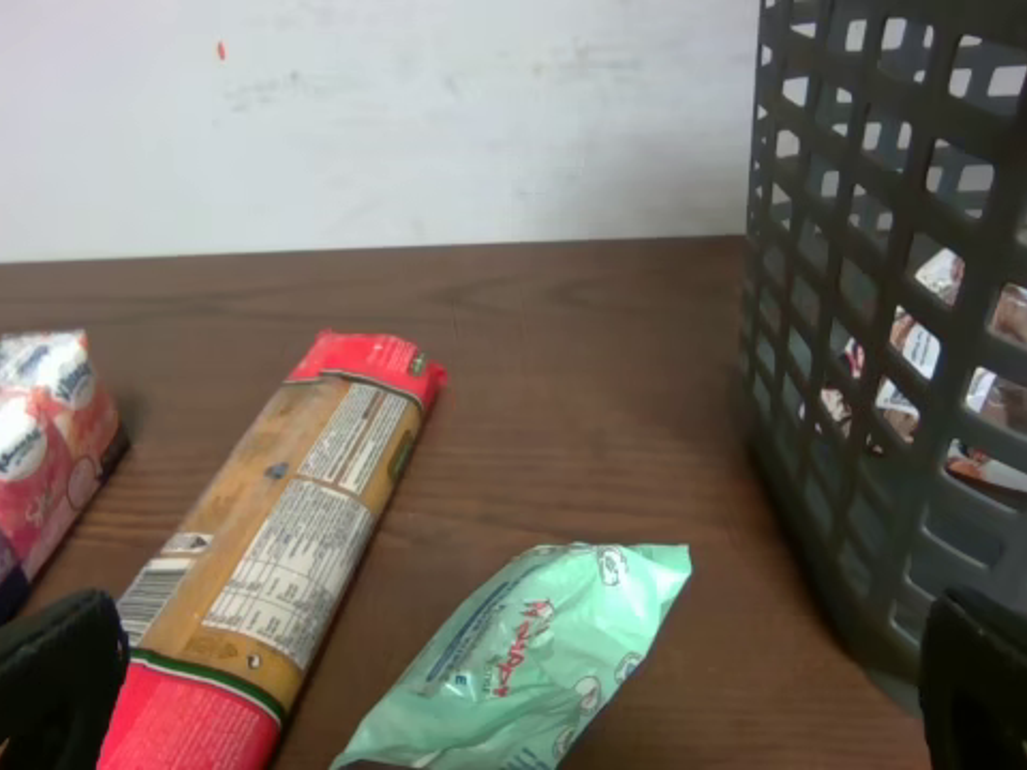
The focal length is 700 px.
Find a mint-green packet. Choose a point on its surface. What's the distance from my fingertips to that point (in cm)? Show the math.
Where the fingertips would meet: at (448, 632), depth ≈ 9.5 cm
Mint-green packet: at (525, 664), depth ≈ 22.1 cm
Forward = object depth - fingertip depth = 22.1 - 9.5 = 12.6 cm
Right of the fingertips ≈ 2.3 cm
Down from the fingertips ≈ 5.5 cm
Distance = √(forward² + right² + down²) = √(12.6² + 2.3² + 5.5²) = 13.9 cm
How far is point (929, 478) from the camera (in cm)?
19.1
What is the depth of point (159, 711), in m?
0.229
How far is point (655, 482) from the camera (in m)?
0.355
